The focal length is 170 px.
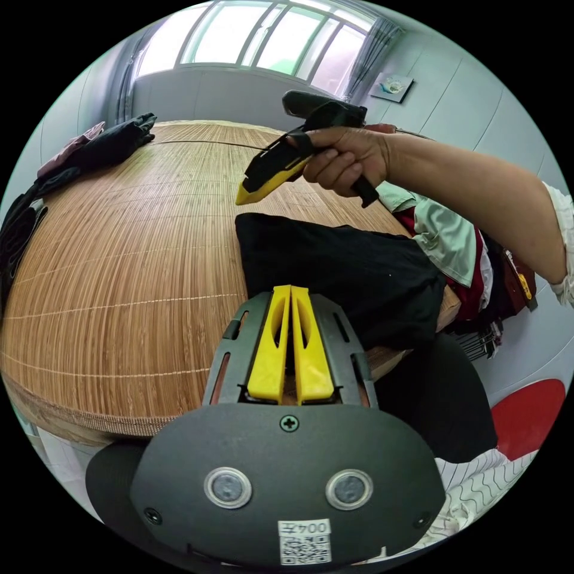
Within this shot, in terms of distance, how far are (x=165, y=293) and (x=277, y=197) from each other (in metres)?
0.301

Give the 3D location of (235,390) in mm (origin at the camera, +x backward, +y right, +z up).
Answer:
(-60, -21, -40)

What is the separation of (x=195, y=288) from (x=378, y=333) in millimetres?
218

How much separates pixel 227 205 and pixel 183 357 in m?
0.254

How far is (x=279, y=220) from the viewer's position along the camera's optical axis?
0.818 feet

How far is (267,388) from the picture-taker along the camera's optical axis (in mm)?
61

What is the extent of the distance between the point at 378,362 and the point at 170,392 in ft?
0.774

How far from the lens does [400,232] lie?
522 mm

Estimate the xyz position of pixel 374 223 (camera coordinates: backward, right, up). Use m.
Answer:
(-0.455, 0.264, 0.212)

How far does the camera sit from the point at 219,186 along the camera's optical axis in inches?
11.60

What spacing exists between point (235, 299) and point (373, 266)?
235 millimetres

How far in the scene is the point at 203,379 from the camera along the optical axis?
0.406ft

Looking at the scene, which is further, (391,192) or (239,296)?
(391,192)

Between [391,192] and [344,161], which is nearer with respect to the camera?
[344,161]

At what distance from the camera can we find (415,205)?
1.671 feet

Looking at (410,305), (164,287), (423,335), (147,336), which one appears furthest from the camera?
(410,305)

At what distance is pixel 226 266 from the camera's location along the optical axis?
0.196 m

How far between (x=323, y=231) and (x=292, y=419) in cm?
27.7

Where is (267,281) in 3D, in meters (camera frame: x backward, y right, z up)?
(-0.186, -0.023, 0.012)

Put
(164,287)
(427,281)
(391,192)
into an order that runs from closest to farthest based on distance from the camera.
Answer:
(164,287), (427,281), (391,192)

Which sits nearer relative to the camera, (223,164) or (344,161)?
(344,161)

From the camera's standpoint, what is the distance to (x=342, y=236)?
0.292 m

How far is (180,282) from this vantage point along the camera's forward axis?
6.44 inches
